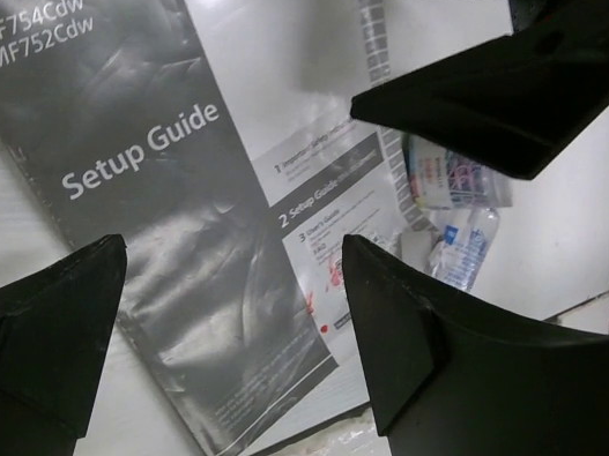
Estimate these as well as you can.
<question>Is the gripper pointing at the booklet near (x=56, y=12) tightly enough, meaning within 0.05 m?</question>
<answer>no</answer>
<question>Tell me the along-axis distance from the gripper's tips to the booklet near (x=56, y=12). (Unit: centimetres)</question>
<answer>7.2</answer>
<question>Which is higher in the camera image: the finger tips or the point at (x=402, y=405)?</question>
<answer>the finger tips</answer>
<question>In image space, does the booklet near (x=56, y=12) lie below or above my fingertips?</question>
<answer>above</answer>
